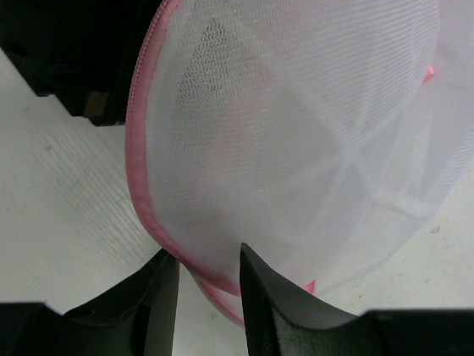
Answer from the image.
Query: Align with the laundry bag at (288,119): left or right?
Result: From what I can see, right.
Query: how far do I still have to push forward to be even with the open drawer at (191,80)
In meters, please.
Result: I can't spot any open drawer.
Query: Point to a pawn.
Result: This photo doesn't show any pawn.
